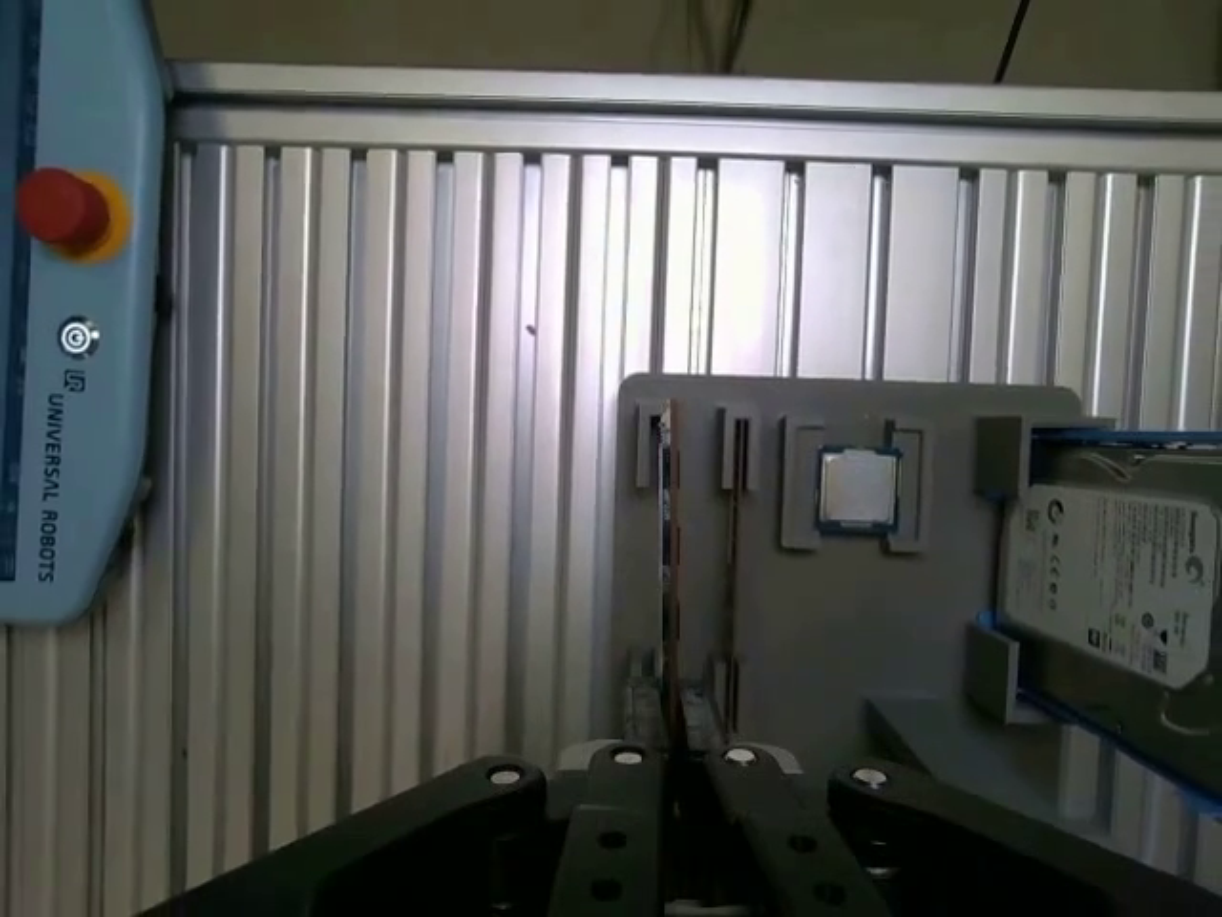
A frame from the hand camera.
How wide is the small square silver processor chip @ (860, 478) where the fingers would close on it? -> 0.035 m wide.
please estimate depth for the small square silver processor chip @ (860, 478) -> That's 0.323 m.
